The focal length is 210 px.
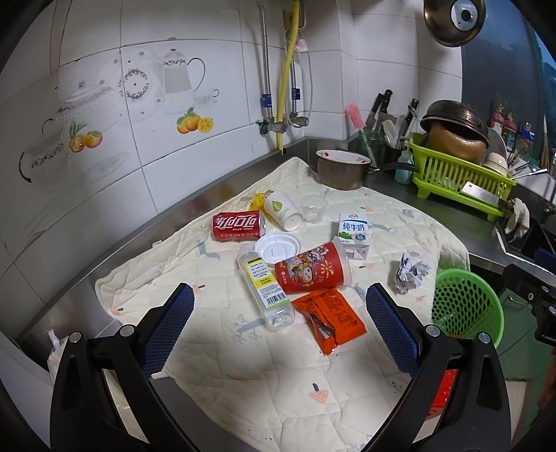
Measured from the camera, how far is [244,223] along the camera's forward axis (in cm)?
44.3

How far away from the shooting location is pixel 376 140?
2.353 ft

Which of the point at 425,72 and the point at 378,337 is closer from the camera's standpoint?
the point at 378,337

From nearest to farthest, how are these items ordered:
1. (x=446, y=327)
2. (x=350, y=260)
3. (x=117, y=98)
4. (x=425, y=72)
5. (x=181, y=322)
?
(x=181, y=322) < (x=117, y=98) < (x=350, y=260) < (x=446, y=327) < (x=425, y=72)

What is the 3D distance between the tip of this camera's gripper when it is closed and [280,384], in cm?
20.6

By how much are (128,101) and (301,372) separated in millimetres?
516

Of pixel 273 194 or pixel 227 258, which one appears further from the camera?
pixel 273 194

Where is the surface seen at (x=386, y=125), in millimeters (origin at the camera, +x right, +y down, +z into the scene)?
(437, -408, 739)

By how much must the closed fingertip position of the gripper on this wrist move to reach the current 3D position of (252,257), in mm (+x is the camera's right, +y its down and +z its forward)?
(-49, 22, 237)

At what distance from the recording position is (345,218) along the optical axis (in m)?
0.455

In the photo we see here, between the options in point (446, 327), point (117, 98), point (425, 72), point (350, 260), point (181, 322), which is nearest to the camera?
point (181, 322)

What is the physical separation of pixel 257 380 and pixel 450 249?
1.706ft

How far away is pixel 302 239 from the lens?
476mm

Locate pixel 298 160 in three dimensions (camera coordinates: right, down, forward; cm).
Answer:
(6.7, -23.4, 75.6)

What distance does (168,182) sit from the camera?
0.395 metres

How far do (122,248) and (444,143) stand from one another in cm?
86.2

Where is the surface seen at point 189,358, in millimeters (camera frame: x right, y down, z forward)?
(-138, 203, 256)

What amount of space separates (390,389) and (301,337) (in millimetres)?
160

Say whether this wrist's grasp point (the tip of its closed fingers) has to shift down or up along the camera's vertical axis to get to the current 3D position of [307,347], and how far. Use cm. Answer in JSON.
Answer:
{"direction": "down", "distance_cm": 14.5}

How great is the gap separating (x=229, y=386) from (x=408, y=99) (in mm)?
1065

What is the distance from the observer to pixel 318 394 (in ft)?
0.699

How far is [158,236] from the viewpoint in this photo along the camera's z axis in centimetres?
38.2

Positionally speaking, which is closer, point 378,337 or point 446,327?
point 378,337

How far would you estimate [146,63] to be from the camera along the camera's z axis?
25.1 centimetres

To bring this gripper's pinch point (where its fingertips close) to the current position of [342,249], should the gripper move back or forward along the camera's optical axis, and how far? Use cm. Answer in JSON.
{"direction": "forward", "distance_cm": 19.1}

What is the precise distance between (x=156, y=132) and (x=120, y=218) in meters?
0.177

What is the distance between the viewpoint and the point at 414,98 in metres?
0.654
